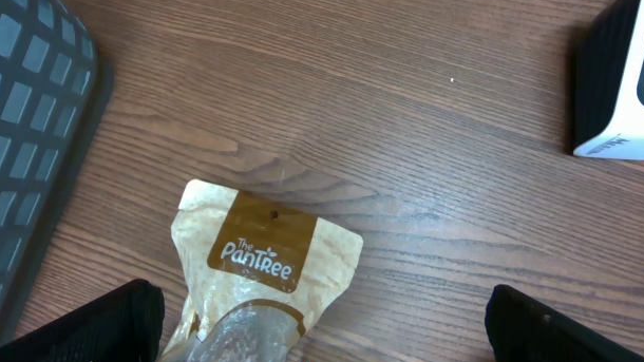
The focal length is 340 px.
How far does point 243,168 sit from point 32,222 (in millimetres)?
168

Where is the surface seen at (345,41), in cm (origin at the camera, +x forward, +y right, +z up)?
(31.7, 2.2, 12.9)

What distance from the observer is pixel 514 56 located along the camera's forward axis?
307 millimetres

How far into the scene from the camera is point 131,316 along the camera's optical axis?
84 mm

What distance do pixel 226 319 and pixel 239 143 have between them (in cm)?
14.9

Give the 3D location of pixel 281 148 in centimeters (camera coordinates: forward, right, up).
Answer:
(30.7, -3.6, 2.9)

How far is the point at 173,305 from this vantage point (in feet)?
0.97

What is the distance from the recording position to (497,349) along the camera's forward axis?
0.298 feet

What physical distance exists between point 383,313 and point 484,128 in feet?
0.60

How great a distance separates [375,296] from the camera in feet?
0.95

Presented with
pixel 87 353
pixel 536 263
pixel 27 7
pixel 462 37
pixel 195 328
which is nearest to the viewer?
pixel 87 353

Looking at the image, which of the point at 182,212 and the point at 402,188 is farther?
the point at 402,188

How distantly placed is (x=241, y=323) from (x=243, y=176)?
123 mm

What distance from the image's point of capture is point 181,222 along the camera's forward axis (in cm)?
27.0

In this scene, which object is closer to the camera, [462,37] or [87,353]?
[87,353]

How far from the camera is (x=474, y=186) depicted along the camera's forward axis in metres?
0.30

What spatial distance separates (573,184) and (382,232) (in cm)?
16.9

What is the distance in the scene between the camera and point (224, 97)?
1.035 feet

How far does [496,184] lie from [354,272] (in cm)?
14.5

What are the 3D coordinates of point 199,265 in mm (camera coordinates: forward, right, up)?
(250, -90, -62)

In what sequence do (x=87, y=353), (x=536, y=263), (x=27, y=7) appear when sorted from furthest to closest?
(x=536, y=263) → (x=27, y=7) → (x=87, y=353)

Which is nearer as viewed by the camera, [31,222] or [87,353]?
[87,353]

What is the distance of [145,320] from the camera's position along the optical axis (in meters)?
0.09
